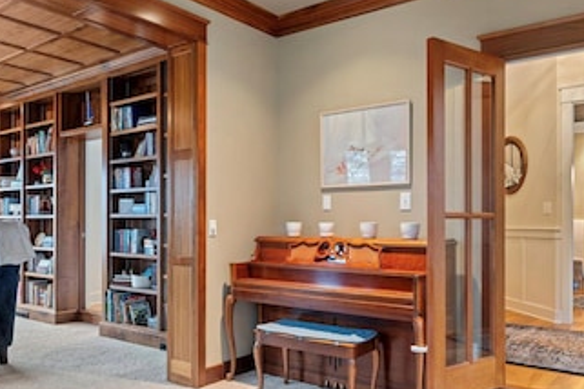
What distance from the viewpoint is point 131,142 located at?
5.63 metres

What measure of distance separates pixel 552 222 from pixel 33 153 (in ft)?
19.4

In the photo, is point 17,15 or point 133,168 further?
point 133,168

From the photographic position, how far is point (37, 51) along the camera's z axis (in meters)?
4.86

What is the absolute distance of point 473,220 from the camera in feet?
11.2

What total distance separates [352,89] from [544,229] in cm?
317

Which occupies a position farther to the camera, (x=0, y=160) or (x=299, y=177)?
(x=0, y=160)

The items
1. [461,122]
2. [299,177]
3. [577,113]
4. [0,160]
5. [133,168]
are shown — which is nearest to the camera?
[461,122]

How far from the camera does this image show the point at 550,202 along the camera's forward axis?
19.6ft

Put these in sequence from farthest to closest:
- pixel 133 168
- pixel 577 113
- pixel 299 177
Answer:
pixel 577 113 → pixel 133 168 → pixel 299 177

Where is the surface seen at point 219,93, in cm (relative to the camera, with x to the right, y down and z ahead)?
(-54, -74, 400)

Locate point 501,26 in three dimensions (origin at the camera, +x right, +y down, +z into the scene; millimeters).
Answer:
(1287, -1039, 3494)

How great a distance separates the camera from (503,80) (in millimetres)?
3576

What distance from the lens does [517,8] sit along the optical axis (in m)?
3.44

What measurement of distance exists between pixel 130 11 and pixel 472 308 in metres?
2.79

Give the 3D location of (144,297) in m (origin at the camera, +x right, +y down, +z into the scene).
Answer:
(-1.49, 1.03, 5.36)

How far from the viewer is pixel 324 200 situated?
13.7 feet

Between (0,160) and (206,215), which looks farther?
(0,160)

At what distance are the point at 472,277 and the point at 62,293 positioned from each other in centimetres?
459

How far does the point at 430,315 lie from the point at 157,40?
2.54 m

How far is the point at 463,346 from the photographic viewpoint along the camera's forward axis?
3.31m

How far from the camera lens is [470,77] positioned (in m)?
3.40

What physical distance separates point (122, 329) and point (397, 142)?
3.20 metres
